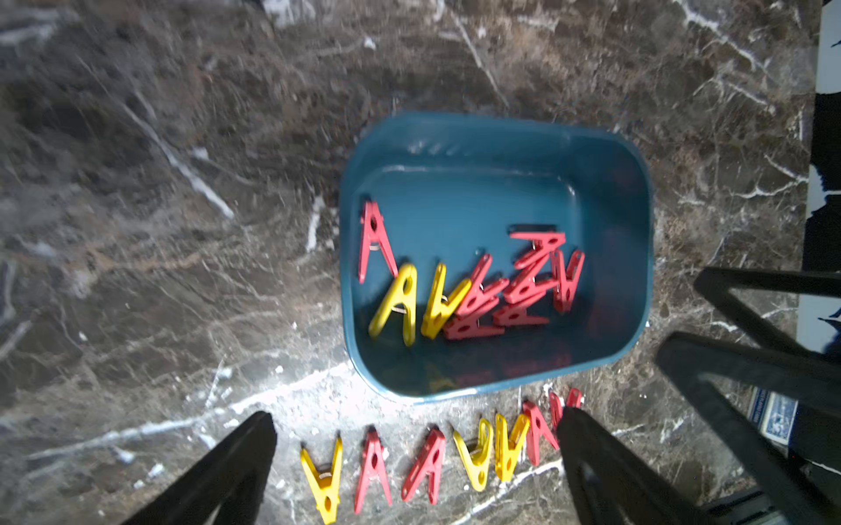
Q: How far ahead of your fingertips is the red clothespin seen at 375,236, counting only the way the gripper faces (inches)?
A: 5.4 in.
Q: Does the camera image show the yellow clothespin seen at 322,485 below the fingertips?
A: Yes.
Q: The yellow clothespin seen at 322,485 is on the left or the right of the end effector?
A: Left.
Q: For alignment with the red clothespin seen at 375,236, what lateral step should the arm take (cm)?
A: Left 2.8 cm.
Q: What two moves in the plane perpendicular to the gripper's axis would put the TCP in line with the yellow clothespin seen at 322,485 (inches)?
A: Left 2.6 in, down 6.1 in.
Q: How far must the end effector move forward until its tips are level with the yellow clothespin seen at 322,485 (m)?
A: 0.061 m.
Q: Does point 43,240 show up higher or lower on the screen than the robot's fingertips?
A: Higher.
